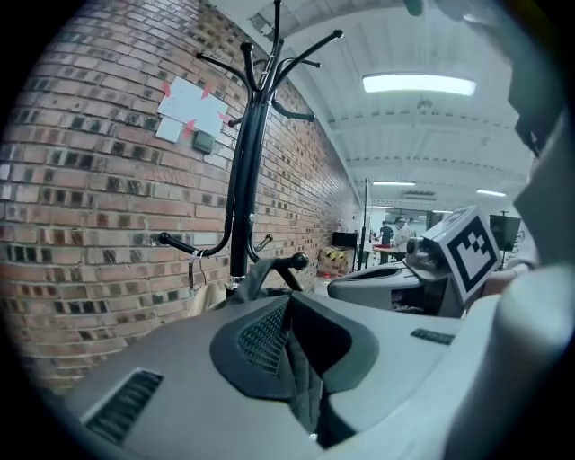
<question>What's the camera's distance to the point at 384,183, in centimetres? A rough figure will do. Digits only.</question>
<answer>318</answer>
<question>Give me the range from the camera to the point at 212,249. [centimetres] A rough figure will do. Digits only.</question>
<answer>22</answer>
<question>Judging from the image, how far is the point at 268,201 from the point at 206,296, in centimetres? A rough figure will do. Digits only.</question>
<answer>73</answer>
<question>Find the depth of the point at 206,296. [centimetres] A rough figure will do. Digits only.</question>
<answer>21</answer>
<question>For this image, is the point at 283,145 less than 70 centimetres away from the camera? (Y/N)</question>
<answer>N.</answer>
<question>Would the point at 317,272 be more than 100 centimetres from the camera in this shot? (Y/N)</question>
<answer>Y.</answer>
